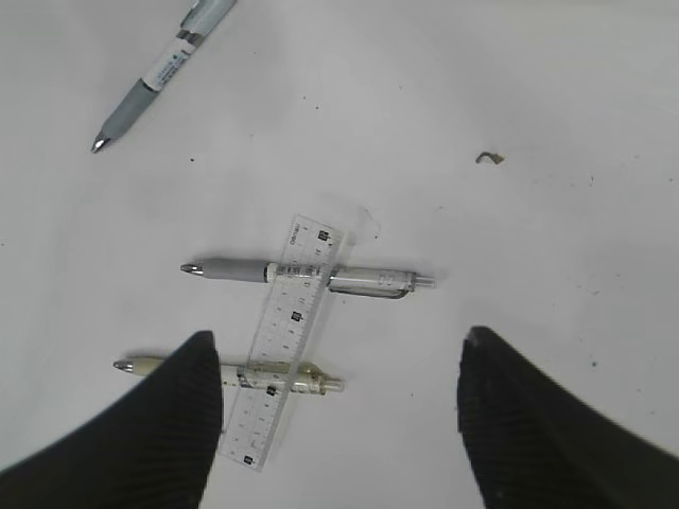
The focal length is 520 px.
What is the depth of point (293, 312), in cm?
30.2
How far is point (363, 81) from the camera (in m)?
0.274
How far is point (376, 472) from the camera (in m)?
0.314
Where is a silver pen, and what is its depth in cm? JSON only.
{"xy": [265, 376], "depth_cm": 31.1}
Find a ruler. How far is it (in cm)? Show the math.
Position in the image: (312, 244)
Edges: (238, 462), (319, 224)
Size in the image = sqrt((319 - 238)^2 + (462 - 224)^2) = 251 px
True size ≈ 15.7 cm
Distance = focal length * true size / size in the image = 520 * 15.7 / 251 = 32.5 cm
